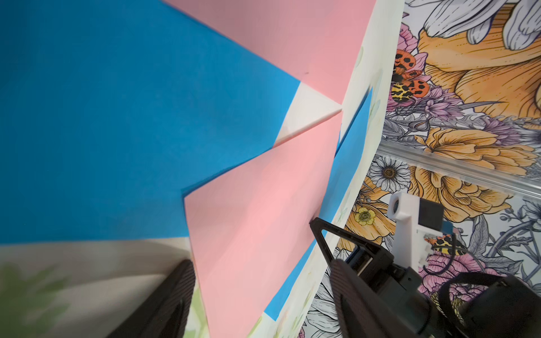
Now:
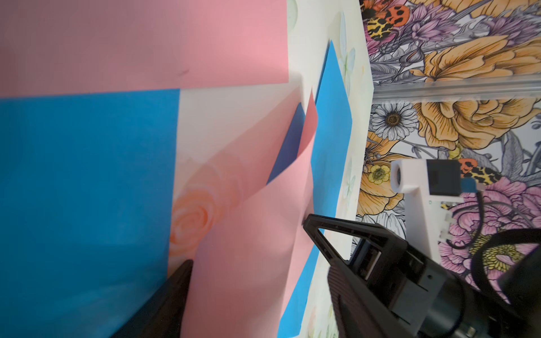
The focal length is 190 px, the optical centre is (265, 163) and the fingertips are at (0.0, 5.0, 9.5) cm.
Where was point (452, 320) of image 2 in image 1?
[416, 328]
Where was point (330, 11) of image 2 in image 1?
[376, 65]
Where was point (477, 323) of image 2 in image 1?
[437, 333]
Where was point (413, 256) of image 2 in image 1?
[397, 267]
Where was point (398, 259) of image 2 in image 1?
[385, 267]
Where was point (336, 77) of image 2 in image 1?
[365, 116]
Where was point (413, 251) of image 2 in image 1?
[397, 265]
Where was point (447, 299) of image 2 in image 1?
[416, 313]
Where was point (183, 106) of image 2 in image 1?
[297, 93]
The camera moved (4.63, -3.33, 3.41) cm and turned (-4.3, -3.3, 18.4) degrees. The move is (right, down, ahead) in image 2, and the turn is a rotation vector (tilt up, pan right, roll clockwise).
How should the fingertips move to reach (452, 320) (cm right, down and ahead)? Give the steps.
Match in image 1: (416, 328)
Lens distortion: small
Corrected for the turn = (416, 328) rotated by (4.3, 3.3, -18.4) degrees = (469, 256)
Disparity in y = 256 - 320 = -64 px
Pixels from centre = 256 - 163 = 93 px
Depth = (focal length * move down - pixels from centre * move ahead) / disparity = (190 * (-3.33) - 93 * 3.41) / (-64) = (-632.7 - 317.13) / (-64) = -949.83 / (-64) = 14.8 cm
Right of the camera ~ 14.6 cm
Down from the camera ~ 11.5 cm
Offset = (right, down, depth) - fingertips = (14.6, 11.5, 14.8) - (0.0, 5.0, 9.5) = (14.6, 6.5, 5.3) cm
Between the fingers? no
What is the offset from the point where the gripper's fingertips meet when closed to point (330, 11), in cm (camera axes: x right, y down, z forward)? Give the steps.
Match in image 1: (376, 65)
Lens distortion: small, but non-square pixels can throw off triangulation
Estimated depth ~ 20.9 cm
Right of the camera ~ 7.2 cm
Down from the camera ~ -15.7 cm
Offset = (right, down, depth) - fingertips = (7.2, -15.7, 20.9) - (0.0, 5.0, 9.5) = (7.2, -20.7, 11.4) cm
Between the fingers? no
